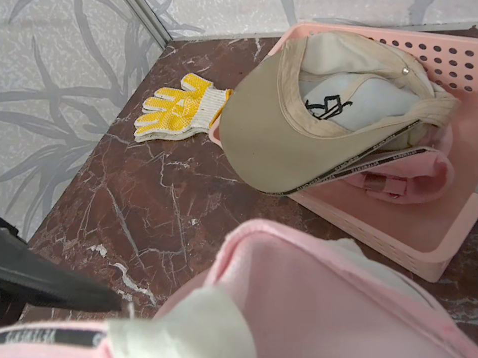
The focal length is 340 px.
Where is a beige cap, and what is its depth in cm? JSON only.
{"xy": [284, 148], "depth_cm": 35.2}
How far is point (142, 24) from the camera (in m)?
0.871
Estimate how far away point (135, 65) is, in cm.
87.8
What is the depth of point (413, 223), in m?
0.338
